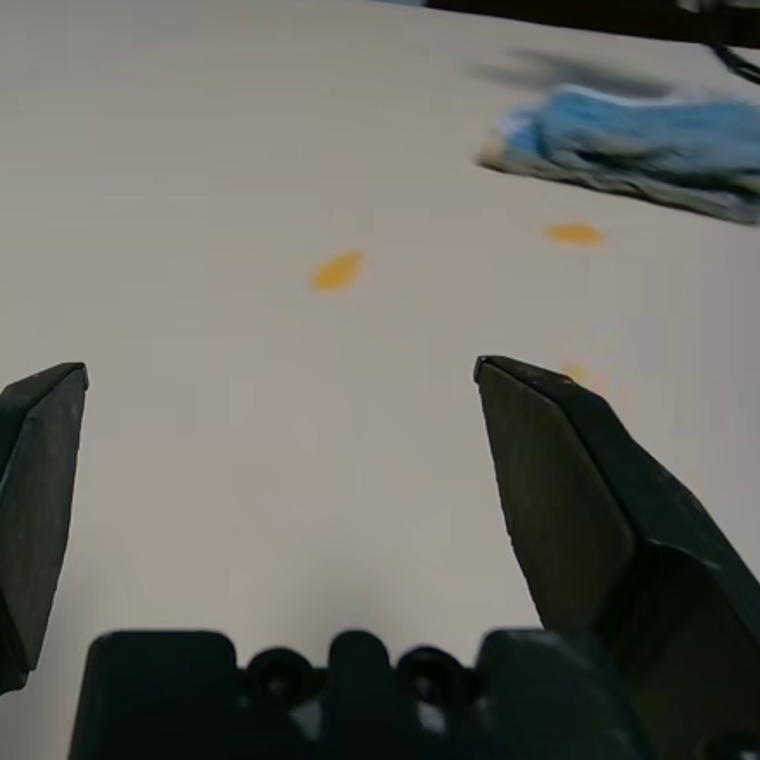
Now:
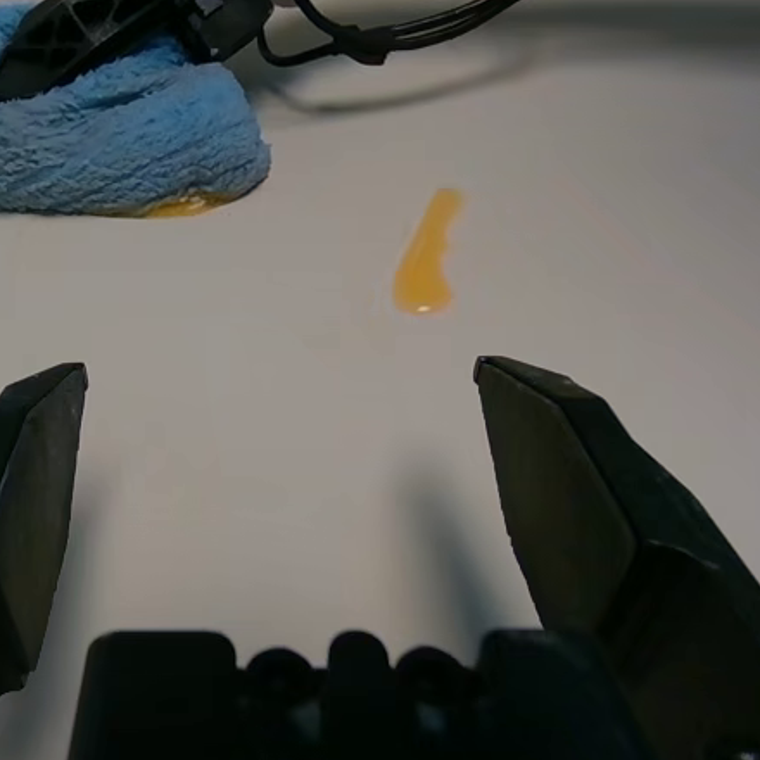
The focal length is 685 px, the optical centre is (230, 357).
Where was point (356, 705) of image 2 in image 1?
on the gripper
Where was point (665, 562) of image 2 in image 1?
on the gripper
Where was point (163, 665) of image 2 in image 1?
on the gripper
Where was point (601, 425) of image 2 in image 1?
on the gripper
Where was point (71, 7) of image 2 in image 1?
moved
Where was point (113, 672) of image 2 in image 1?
on the gripper
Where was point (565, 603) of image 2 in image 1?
on the gripper
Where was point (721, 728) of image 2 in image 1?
on the gripper
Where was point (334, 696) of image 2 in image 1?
on the gripper
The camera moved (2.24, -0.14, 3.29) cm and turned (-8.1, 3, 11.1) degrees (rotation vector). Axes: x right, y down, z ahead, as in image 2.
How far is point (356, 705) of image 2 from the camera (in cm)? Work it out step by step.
Match in image 1: it moves with the camera, so can't triangulate
Depth by eye ≈ 6.0 cm
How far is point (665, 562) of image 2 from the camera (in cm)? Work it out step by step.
Match in image 1: it moves with the camera, so can't triangulate
Depth by eye ≈ 7.8 cm
